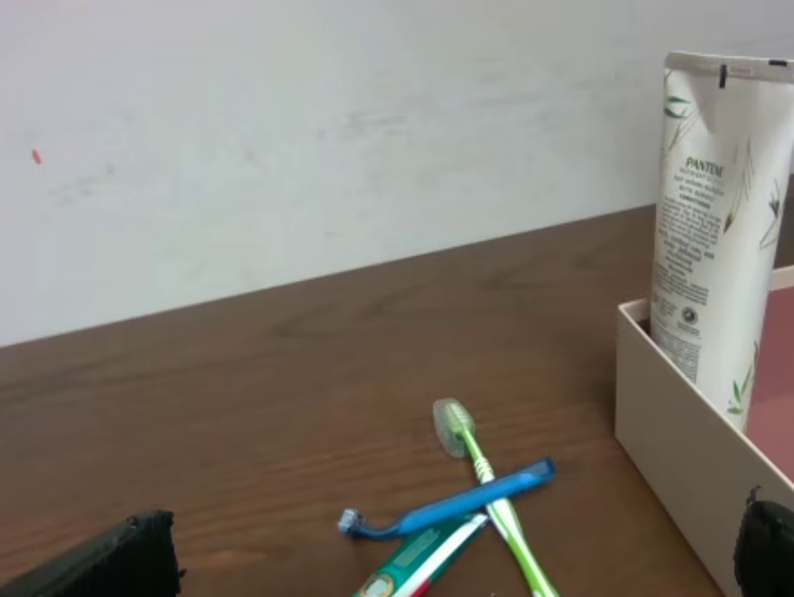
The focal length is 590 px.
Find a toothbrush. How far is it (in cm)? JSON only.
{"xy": [532, 478], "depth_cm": 31.6}
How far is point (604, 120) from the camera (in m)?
0.612
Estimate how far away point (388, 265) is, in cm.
62.1
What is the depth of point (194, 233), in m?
0.574
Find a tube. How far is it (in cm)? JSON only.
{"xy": [733, 107], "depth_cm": 22.3}
